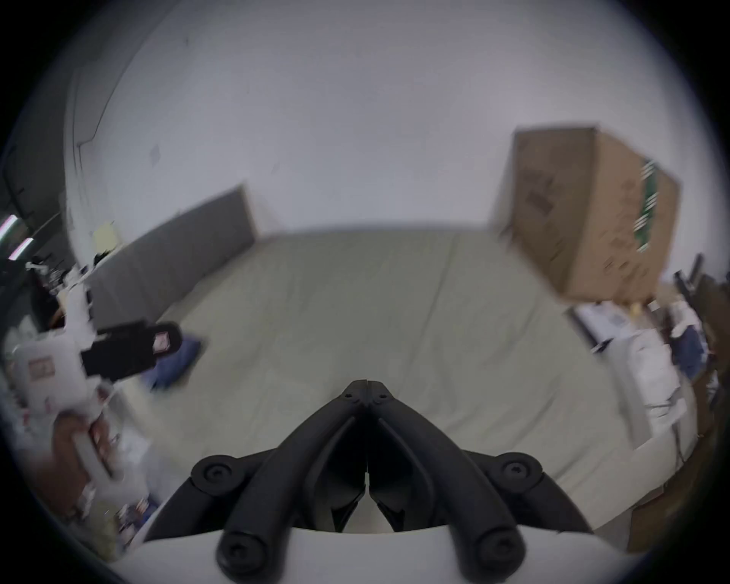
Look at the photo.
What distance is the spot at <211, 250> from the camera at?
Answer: 94.2 cm.
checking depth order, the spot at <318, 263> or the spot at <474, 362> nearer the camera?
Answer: The spot at <474, 362>.
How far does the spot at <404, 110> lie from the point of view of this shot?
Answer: 74.7 cm.
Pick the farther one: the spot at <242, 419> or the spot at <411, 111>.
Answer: The spot at <411, 111>.
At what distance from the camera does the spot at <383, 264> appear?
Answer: 76.3 cm.
